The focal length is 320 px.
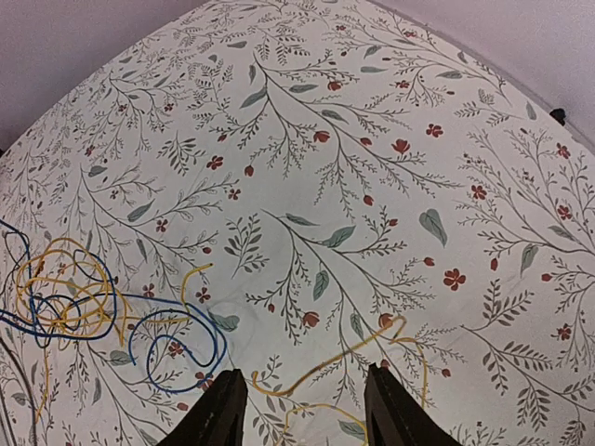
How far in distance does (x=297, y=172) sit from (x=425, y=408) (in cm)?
21.5

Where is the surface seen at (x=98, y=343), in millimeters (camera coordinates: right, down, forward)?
(-183, 111, 235)

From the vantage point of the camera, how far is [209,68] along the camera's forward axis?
1.231 ft

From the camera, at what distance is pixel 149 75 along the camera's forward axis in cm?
40.1

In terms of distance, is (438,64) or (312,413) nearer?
(312,413)

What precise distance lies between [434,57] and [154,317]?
40.3 centimetres

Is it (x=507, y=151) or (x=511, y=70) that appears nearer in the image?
(x=507, y=151)

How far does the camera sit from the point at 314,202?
0.261 m

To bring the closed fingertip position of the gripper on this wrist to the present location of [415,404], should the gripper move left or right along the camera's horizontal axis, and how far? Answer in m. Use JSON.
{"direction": "right", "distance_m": 0.028}

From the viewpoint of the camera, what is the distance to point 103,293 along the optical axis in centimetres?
25.6

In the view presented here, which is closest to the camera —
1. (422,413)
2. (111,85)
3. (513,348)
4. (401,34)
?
(422,413)

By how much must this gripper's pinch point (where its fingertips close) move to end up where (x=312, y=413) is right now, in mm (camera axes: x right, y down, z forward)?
(8, 79, 96)

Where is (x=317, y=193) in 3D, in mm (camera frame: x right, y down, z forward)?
(16, -23, 264)

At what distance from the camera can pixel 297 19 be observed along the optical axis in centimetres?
39.7

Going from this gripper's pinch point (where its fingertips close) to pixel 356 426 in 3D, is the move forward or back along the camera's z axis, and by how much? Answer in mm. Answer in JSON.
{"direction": "forward", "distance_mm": 87}

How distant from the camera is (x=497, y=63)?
31.4 centimetres

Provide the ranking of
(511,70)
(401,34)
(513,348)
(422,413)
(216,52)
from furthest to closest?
1. (216,52)
2. (401,34)
3. (511,70)
4. (513,348)
5. (422,413)

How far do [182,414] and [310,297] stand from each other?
136 mm

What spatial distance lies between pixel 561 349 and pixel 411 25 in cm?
41.1

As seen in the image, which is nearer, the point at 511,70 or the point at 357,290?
the point at 357,290

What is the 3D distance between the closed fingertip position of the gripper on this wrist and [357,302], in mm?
132

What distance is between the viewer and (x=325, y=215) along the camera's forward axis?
0.253 meters

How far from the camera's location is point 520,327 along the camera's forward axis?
0.612 feet

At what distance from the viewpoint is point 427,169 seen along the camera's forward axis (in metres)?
0.256

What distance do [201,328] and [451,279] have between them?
0.193 metres

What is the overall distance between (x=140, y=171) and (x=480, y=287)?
0.341 meters

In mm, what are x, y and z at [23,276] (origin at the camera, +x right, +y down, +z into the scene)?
(-338, 68, 284)
